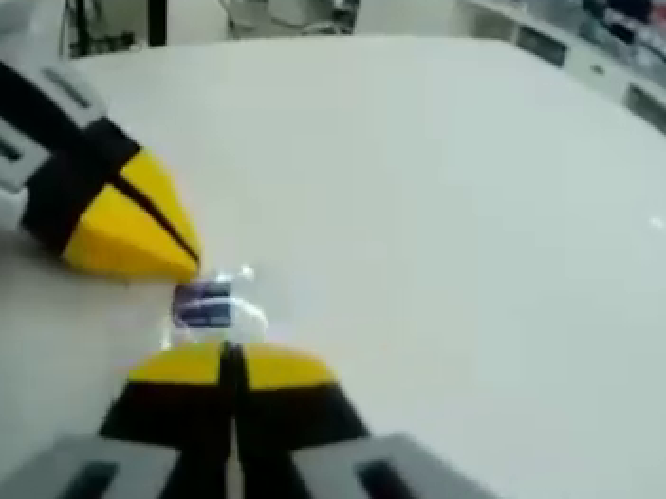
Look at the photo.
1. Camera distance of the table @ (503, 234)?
22 centimetres
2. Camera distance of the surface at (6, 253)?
13 centimetres
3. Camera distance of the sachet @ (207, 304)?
14 centimetres
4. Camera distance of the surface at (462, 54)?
55 centimetres
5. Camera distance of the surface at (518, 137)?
34 centimetres
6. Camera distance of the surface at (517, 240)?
22 centimetres
